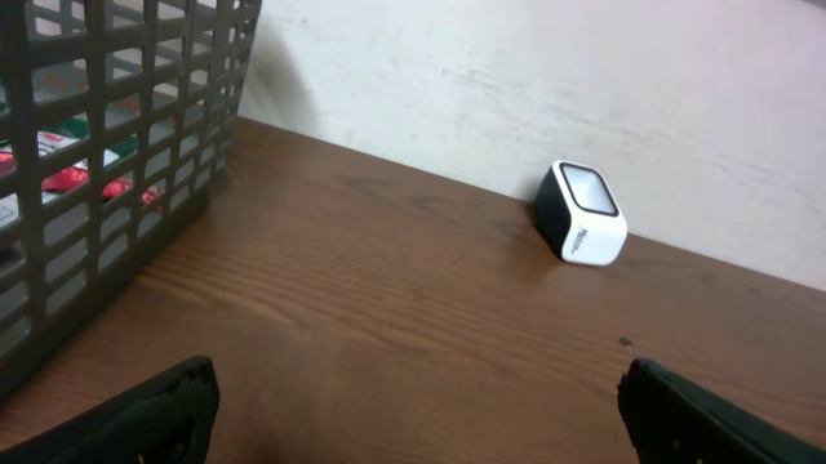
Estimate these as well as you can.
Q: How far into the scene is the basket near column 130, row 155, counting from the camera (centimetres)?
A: 23 centimetres
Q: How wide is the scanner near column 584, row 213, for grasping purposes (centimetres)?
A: 10 centimetres
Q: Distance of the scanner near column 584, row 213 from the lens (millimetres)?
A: 502 millimetres
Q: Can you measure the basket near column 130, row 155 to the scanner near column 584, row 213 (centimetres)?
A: 45 centimetres
